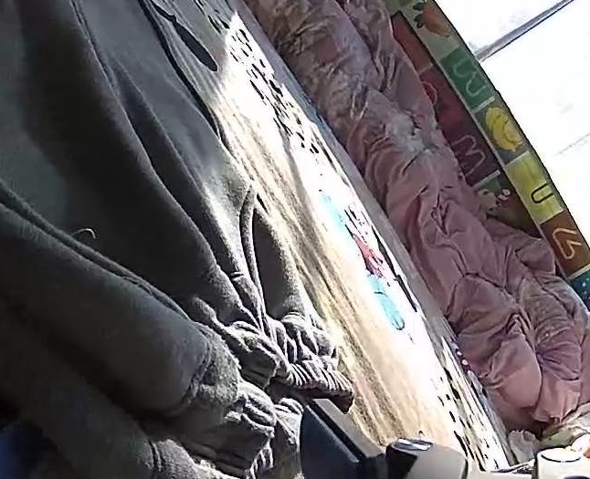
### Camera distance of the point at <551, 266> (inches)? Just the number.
66

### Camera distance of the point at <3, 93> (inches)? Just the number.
8

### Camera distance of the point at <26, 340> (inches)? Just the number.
5

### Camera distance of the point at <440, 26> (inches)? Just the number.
72

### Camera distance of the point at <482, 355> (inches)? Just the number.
55

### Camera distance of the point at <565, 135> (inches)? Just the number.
72

